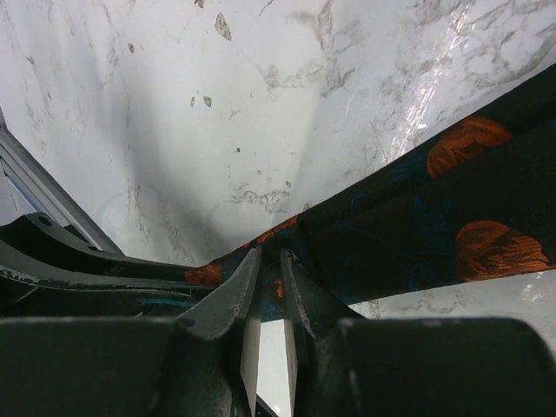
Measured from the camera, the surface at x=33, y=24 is 9.9 inches away.
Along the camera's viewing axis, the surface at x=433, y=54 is 3.7 inches out.
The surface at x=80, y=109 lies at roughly 10.0 inches from the camera.
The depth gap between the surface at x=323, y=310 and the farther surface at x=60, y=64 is 6.5 inches.
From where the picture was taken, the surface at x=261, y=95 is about 5.4 inches away.
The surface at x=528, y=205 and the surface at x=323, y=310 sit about 2.2 inches from each other.
